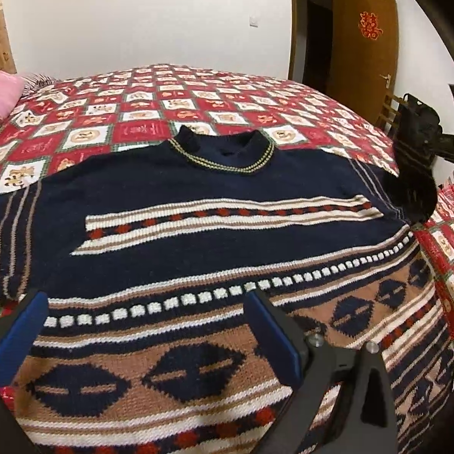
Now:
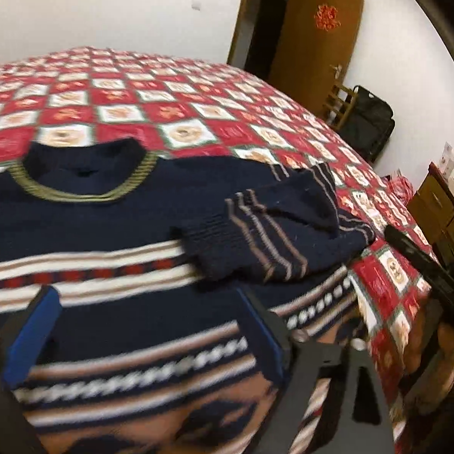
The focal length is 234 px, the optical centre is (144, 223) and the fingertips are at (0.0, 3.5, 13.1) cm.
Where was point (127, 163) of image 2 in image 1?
[256, 149]
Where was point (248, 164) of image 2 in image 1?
[334, 157]
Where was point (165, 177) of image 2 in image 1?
[283, 161]
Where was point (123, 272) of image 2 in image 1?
[275, 213]
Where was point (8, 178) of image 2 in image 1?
[168, 150]
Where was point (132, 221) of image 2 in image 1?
[270, 184]
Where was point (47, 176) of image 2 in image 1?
[200, 152]
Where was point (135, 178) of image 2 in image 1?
[265, 159]
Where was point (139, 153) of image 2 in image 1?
[265, 143]
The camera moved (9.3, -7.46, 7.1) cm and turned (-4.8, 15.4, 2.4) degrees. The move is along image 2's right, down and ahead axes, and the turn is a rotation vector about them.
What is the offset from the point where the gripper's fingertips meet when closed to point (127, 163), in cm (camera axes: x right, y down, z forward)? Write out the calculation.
In image 1: (256, 149)
Lens distortion: too large to triangulate
Estimated depth ≈ 25.2 cm
Right of the camera ≈ -1.9 cm
Down from the camera ≈ -6.6 cm
From the fingertips = (right, down, depth) − fingertips = (-1.9, -6.6, 25.2) − (0.0, 3.5, 13.1) = (-1.9, -10.1, 12.1) cm
Between the fingers? no
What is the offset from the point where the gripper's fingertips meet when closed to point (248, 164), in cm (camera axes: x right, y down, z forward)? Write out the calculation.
In image 1: (334, 157)
Lens distortion: too large to triangulate
Estimated depth ≈ 28.1 cm
Right of the camera ≈ 13.8 cm
Down from the camera ≈ -7.7 cm
From the fingertips = (right, down, depth) − fingertips = (13.8, -7.7, 28.1) − (0.0, 3.5, 13.1) = (13.8, -11.2, 15.0) cm
Between the fingers? no
